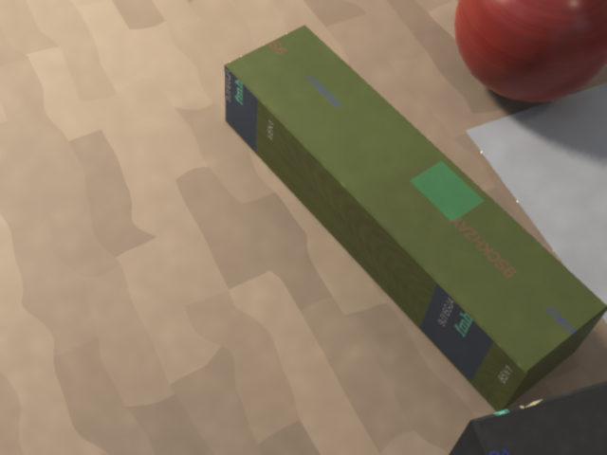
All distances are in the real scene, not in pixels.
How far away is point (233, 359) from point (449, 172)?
0.112 meters

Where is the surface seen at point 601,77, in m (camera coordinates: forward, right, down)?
(0.422, 0.150, -0.076)

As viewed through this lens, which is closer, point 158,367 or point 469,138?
point 158,367

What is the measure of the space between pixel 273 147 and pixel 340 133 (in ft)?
0.113

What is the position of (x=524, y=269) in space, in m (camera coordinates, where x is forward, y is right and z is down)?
(0.309, 0.082, 0.016)

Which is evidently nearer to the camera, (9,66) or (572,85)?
(572,85)

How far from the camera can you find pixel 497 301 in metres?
0.300

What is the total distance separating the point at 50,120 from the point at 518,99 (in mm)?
216

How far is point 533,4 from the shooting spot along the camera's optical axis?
35.4cm

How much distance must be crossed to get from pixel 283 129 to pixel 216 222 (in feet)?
0.163

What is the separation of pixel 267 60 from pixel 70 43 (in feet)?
0.370

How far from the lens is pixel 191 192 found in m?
0.365

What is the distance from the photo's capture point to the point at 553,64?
0.362 metres

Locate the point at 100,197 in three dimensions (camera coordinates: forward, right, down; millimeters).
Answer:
(361, -88, -13)

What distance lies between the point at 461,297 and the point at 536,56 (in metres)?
0.124

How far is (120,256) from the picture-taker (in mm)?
345

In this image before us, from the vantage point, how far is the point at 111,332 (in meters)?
0.326

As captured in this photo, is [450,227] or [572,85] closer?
[450,227]

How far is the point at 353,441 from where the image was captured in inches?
12.10

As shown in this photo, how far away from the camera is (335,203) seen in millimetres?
339

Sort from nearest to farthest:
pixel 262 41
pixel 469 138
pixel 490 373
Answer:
pixel 490 373 → pixel 469 138 → pixel 262 41

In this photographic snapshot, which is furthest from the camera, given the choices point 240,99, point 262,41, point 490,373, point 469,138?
point 262,41

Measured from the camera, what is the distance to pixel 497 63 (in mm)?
371
